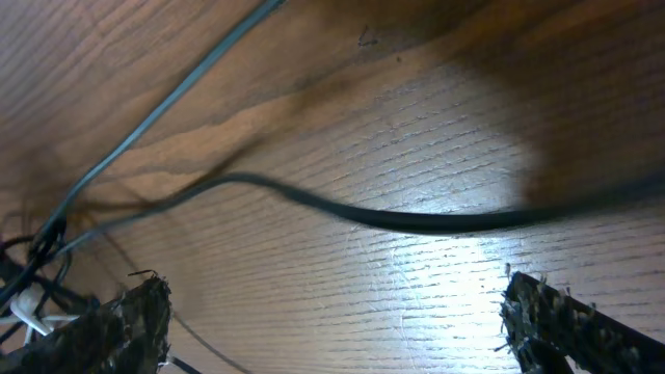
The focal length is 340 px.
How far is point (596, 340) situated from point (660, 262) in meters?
0.067

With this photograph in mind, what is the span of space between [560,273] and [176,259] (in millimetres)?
196

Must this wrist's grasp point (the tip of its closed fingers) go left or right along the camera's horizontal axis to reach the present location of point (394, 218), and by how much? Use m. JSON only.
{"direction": "right", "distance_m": 0.026}

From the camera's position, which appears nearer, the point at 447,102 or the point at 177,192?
the point at 447,102

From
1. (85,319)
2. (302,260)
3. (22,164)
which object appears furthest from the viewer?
(22,164)

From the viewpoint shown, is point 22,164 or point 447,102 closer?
point 447,102

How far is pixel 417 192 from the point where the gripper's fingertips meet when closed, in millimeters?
56

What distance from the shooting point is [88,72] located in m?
0.180

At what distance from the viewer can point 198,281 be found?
0.665ft

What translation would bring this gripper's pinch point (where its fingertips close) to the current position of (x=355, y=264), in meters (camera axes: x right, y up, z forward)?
(0.012, 0.000, 0.056)

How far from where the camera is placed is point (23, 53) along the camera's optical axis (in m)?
0.197

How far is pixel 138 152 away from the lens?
0.609 feet

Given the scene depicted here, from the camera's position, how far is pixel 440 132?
0.116 meters

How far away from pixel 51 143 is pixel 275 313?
7.25 inches

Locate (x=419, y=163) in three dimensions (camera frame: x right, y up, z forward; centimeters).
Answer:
(3.3, 0.8, 12.3)

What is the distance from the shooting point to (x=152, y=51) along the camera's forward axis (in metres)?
0.157

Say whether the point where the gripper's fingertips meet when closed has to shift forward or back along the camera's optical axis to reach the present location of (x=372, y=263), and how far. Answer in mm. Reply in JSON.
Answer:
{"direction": "forward", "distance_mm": 52}

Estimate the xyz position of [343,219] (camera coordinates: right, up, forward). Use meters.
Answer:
(0.006, -0.015, 0.145)

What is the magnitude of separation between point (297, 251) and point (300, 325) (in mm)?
46

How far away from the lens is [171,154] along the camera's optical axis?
0.175 meters

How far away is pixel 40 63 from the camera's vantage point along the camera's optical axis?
0.639ft

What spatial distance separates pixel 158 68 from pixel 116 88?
0.115 feet

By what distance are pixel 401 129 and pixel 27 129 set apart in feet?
0.823

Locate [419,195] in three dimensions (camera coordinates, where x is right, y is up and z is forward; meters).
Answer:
(0.034, -0.004, 0.127)

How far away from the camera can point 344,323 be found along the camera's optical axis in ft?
0.542

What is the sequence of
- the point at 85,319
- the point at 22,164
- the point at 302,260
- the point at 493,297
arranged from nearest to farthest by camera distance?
the point at 85,319 < the point at 493,297 < the point at 302,260 < the point at 22,164

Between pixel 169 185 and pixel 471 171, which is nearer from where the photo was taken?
pixel 471 171
